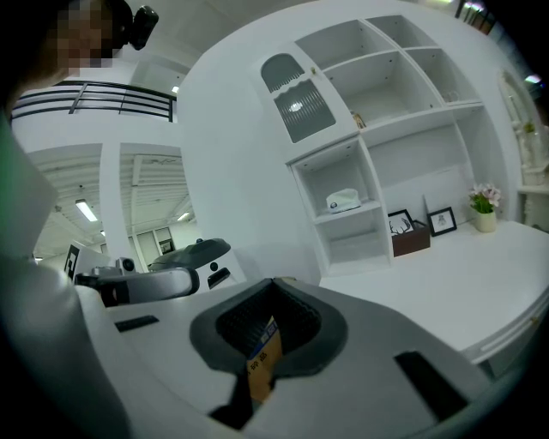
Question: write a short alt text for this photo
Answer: fisheye view from a gripper beside a white desk and shelving unit, with a person partly visible at the top left.

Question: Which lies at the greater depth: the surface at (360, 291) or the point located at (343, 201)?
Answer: the point located at (343, 201)

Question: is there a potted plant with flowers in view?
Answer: yes, pink and white flowers

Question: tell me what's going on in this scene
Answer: a wide, fisheye view looks out over a grey gripper holding or covering something yellowish-brown with a bit of blue. behind it is a white desk with open shelves, a white cap, framed pictures and a flower pot. on the left there's part of a person with a blurred face, plus a dark railing and ceiling lights further back.

